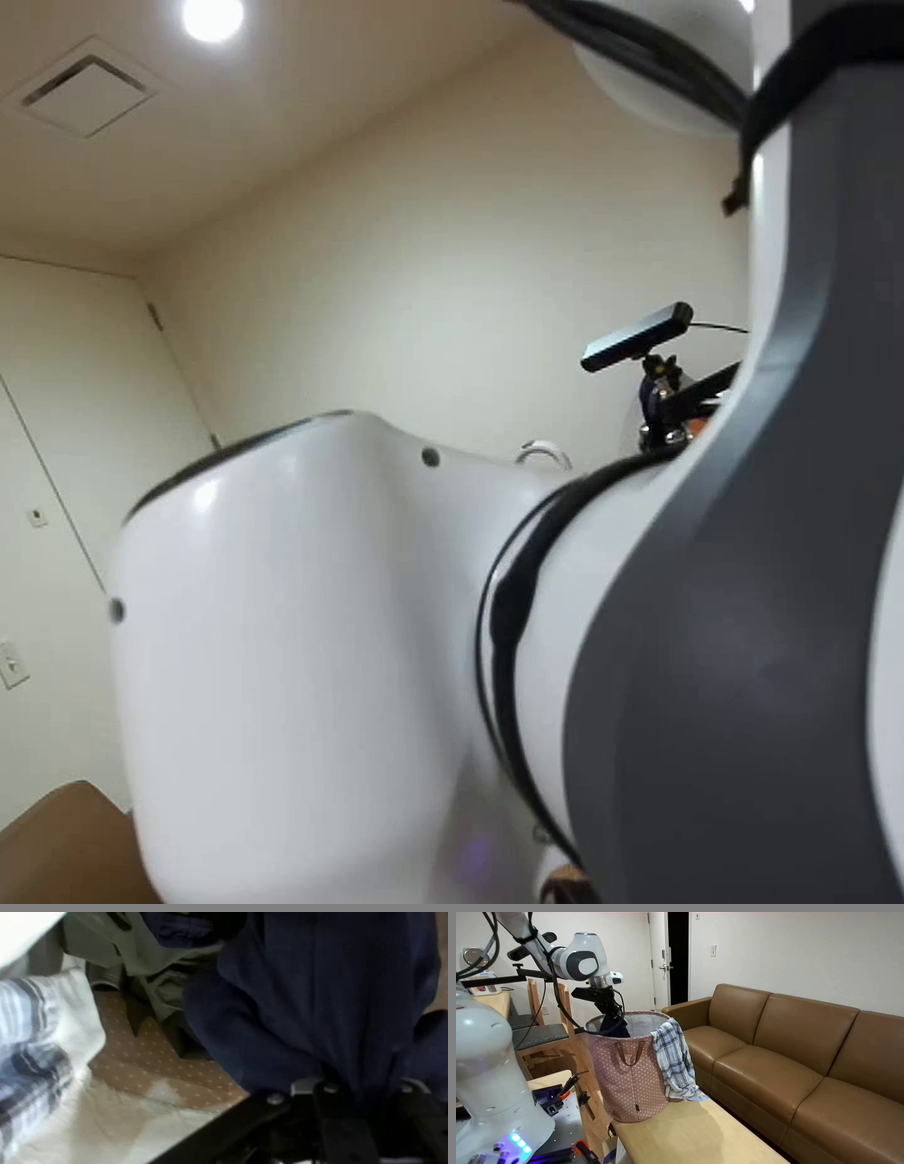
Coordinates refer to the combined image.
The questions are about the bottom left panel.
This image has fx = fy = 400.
I need to know if the navy garment seen at (332, 967) is closer than 30 cm to the camera. -> yes
The spot at (24, 1068) and the spot at (367, 1129): which of them is farther from the lens? -> the spot at (24, 1068)
Which is further off, the spot at (229, 1030) or the spot at (213, 1115)? -> the spot at (213, 1115)
So how far away from us is the spot at (424, 1034) in this picture (centimeters)? -> ~13.7 cm
